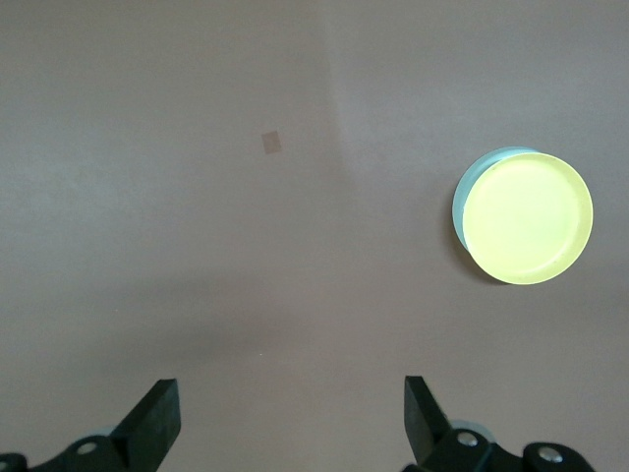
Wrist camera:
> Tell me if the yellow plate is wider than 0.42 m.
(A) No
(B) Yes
(A) No
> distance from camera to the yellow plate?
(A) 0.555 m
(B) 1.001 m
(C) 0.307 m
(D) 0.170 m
(A) 0.555 m
